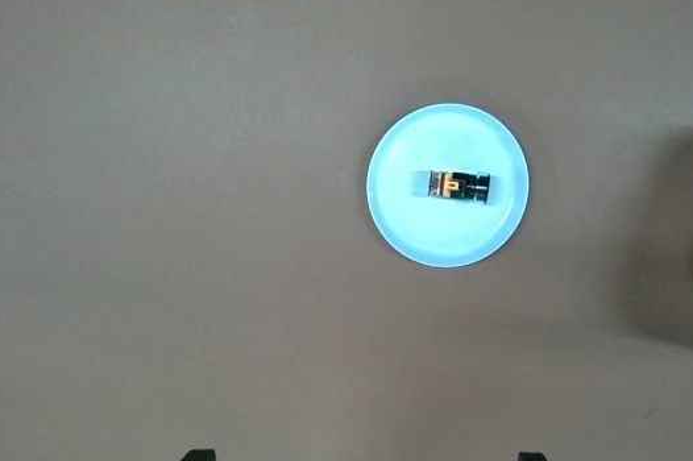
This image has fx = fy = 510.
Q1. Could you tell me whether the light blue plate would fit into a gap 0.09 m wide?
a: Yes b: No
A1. b

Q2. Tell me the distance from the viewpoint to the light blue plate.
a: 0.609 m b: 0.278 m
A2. a

